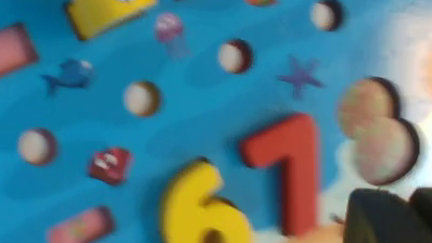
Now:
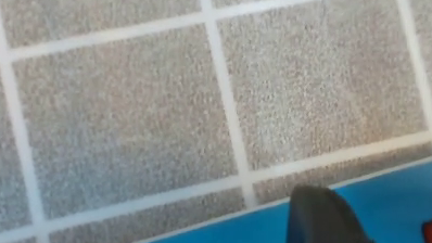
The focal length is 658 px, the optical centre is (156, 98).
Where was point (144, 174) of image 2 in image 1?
out of view
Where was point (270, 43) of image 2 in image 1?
out of view
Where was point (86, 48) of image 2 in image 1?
out of view
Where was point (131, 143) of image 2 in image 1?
out of view
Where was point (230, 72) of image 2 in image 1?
out of view
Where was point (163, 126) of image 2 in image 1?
out of view
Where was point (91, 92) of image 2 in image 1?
out of view
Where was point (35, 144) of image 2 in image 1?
out of view
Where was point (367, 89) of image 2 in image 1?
out of view
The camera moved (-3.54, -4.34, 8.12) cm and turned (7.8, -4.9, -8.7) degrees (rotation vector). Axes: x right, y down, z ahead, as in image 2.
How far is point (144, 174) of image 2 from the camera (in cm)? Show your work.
Match in image 1: out of view, so can't triangulate
Depth by eye ≈ 15.2 cm
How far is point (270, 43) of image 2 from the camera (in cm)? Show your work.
Match in image 1: out of view, so can't triangulate
Depth by eye ≈ 15.9 cm
